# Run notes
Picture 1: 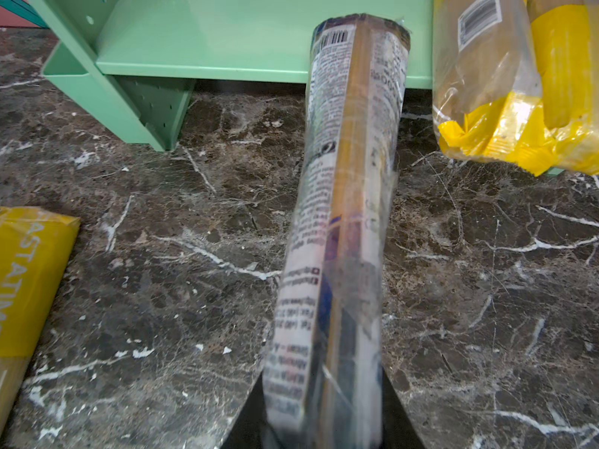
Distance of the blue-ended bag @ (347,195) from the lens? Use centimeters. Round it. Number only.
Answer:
9
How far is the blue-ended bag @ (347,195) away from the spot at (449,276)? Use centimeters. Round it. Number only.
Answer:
24
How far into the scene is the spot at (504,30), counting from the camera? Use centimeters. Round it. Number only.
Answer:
14
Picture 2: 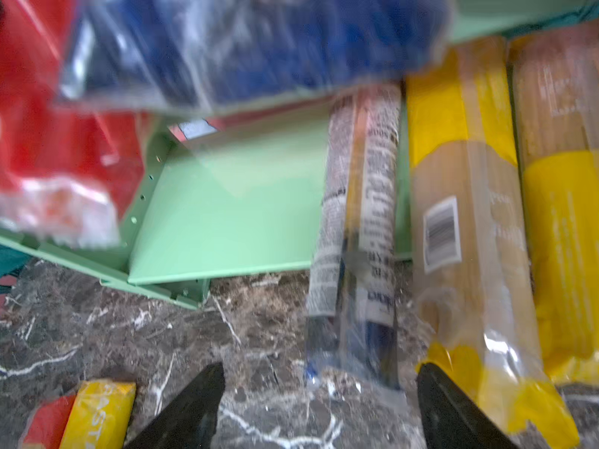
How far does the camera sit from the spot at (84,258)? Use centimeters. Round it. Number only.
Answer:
26
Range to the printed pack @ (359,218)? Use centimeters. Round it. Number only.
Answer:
18
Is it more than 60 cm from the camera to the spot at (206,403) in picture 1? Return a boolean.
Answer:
False
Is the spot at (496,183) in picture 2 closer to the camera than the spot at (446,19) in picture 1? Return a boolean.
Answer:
True
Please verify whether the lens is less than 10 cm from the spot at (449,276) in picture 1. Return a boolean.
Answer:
False
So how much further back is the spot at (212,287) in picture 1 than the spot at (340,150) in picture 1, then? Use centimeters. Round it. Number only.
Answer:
19
